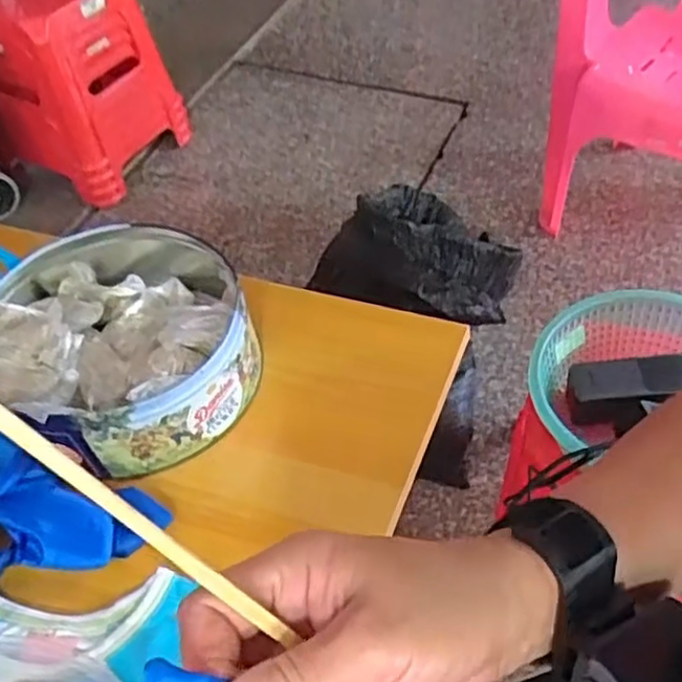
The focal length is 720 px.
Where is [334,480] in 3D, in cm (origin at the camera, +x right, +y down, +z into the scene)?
(-0.3, 10.1, 51.0)

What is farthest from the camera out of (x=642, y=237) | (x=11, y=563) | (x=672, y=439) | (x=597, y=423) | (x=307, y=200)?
(x=307, y=200)

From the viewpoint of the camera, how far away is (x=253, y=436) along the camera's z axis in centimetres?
53.7

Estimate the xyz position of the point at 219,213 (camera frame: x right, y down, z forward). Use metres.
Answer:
(-0.221, -0.235, 1.424)

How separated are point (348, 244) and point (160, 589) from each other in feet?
2.018

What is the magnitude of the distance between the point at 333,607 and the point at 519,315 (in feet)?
3.329

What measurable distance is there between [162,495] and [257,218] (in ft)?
3.182

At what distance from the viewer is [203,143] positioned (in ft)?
5.133

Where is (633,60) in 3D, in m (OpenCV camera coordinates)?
(0.469, -0.444, 1.140)

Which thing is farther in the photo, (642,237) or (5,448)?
(642,237)

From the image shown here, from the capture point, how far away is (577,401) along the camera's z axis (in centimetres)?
71.9

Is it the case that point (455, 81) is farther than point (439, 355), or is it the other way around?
point (455, 81)

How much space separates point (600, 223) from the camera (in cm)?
130.7

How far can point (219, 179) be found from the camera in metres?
1.488

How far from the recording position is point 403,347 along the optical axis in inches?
22.49

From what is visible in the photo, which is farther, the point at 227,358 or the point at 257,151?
the point at 257,151

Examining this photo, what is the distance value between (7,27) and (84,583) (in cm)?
105.5

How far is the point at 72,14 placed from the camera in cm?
127.9

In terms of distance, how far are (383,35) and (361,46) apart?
2.30 inches

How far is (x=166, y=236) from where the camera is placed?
584 millimetres

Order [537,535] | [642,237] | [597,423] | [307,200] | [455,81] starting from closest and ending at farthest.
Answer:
[537,535] < [597,423] < [642,237] < [307,200] < [455,81]

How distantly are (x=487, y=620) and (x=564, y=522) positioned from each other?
0.056 metres

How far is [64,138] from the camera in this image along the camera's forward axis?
1365mm
